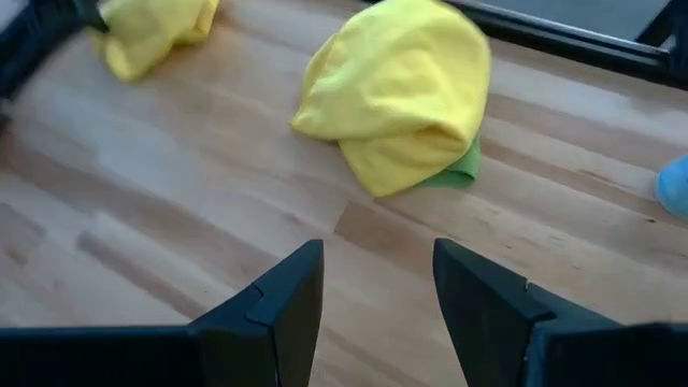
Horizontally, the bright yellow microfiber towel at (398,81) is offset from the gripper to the right.
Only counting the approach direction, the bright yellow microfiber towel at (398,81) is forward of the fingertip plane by 21.9 centimeters.
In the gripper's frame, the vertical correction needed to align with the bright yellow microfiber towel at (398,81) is 4.2 centimeters up.
